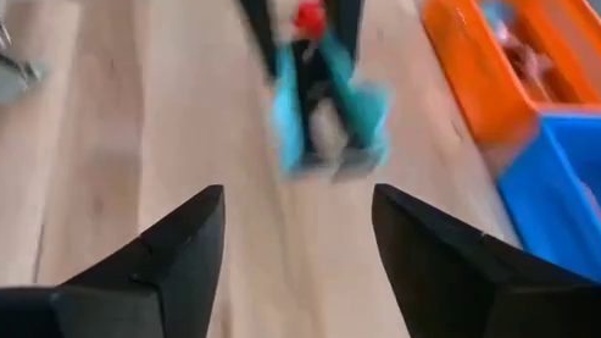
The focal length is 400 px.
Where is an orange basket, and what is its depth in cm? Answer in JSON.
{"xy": [594, 81], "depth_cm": 28.6}
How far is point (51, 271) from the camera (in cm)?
17.6
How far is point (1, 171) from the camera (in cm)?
19.4
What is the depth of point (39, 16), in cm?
25.0
